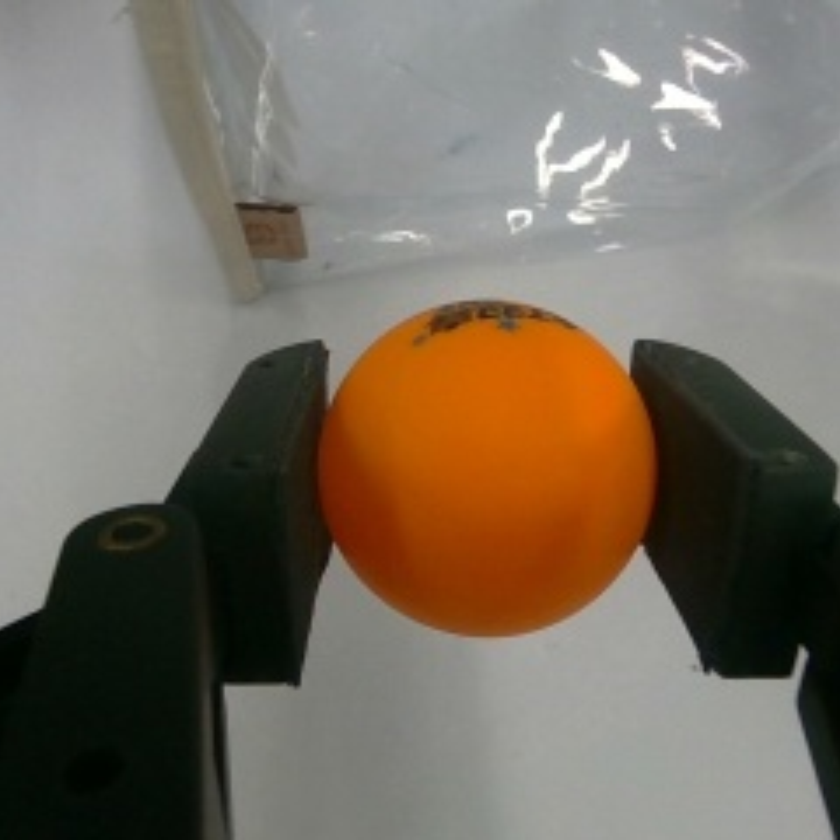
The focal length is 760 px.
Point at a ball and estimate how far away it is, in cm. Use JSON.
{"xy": [484, 442], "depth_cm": 8.7}
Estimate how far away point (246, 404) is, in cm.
9.1
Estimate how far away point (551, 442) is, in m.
0.087
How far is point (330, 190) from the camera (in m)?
0.271
